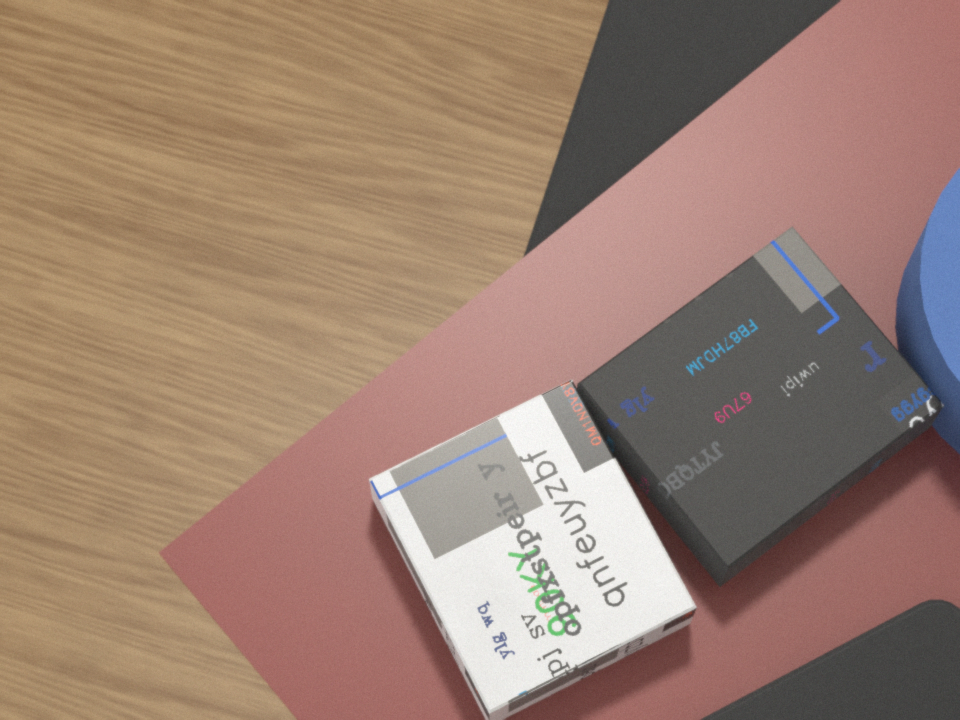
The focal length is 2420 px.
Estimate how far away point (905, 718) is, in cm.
74.4
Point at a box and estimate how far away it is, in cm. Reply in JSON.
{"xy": [757, 405], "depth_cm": 75.5}
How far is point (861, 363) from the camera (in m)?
0.76
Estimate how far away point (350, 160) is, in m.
1.71
